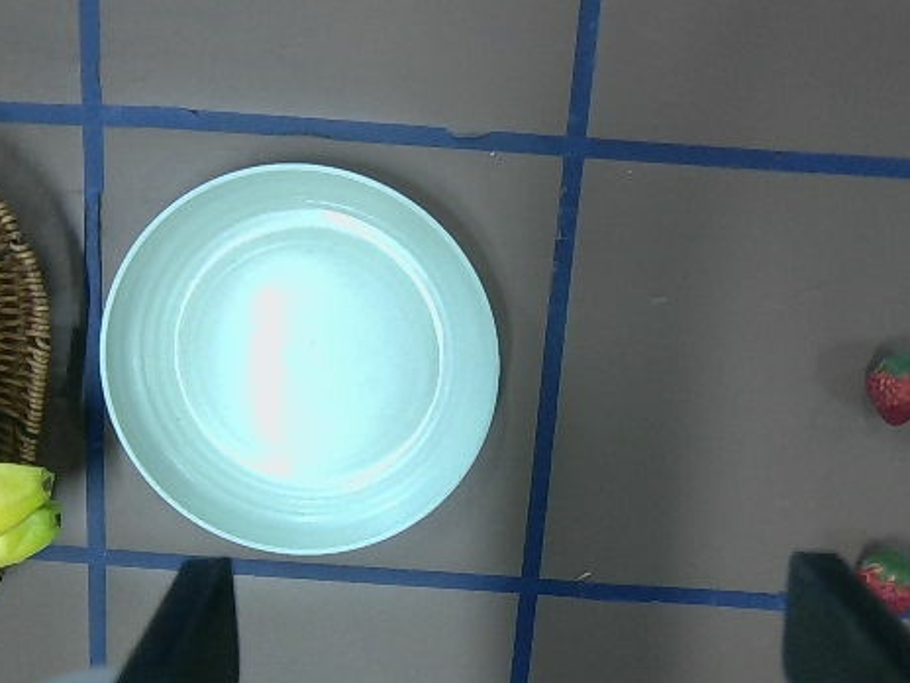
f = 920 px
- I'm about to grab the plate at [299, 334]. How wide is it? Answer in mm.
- It's about 197 millimetres across.
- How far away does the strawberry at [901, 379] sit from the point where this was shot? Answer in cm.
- The depth is 45 centimetres.
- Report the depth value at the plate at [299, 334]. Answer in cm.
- Approximately 47 centimetres.
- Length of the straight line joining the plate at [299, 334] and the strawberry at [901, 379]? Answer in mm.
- My estimate is 299 millimetres.
